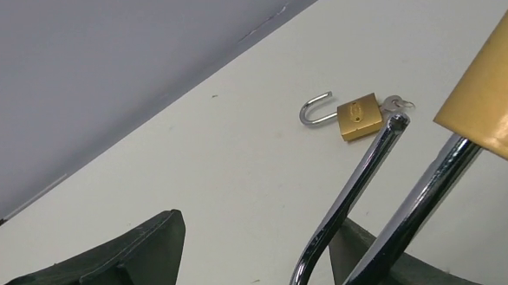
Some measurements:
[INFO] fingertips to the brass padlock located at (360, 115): 210 millimetres
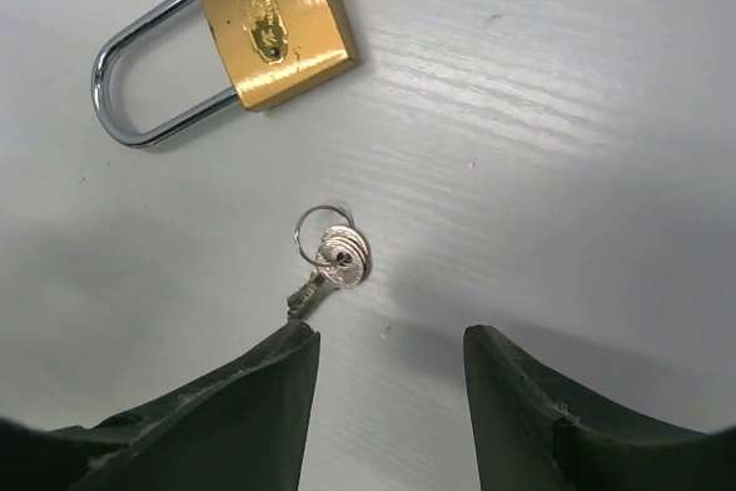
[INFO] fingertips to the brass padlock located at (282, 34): 107 millimetres
